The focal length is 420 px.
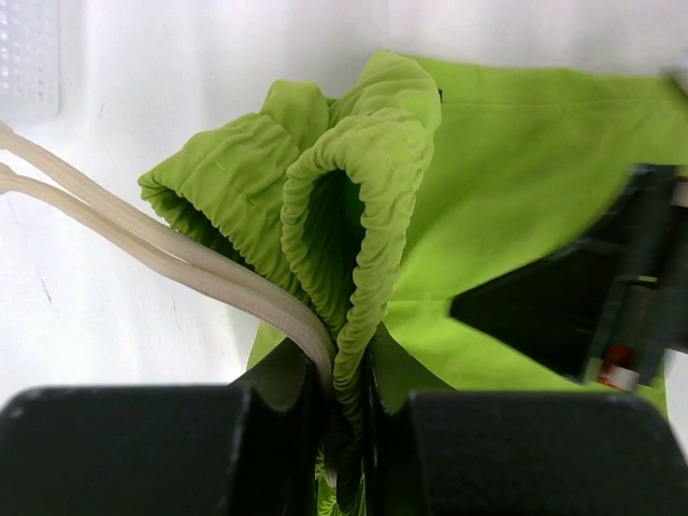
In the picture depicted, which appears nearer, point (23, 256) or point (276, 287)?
point (276, 287)

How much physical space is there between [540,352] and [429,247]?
12.1cm

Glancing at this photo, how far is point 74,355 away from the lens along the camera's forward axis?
0.39 meters

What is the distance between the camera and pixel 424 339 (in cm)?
31.7

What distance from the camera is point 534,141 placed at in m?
0.30

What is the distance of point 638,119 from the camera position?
29.5 cm

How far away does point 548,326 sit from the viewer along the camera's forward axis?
0.668 ft

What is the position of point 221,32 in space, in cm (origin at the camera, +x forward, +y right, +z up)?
(32.3, -9.4, 17.3)

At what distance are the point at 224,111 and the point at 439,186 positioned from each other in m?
0.18

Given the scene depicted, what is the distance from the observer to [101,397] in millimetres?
35

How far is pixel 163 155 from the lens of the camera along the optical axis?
34.4cm

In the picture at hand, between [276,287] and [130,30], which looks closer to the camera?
[276,287]

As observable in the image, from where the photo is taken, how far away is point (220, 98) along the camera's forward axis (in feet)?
1.09

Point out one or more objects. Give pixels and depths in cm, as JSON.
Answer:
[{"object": "gathered waistband", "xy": [360, 161], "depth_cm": 8.6}]

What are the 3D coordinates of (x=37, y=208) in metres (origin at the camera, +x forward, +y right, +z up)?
(0.366, -0.268, 0.043)

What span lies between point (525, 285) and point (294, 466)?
176mm

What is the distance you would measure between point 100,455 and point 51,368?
1.492 feet

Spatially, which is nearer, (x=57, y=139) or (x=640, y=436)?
(x=640, y=436)
